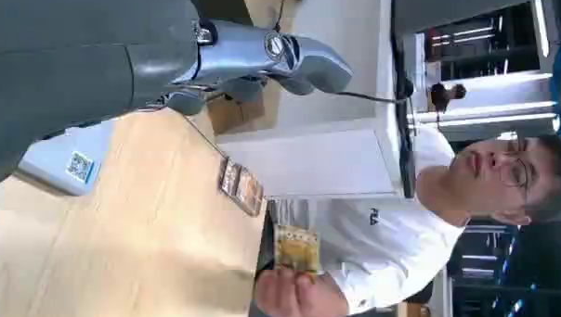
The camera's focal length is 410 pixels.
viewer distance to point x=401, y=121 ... 56.5 centimeters
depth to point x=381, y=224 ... 83.9 centimeters
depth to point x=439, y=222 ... 84.0 centimeters
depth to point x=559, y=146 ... 71.8 centimeters
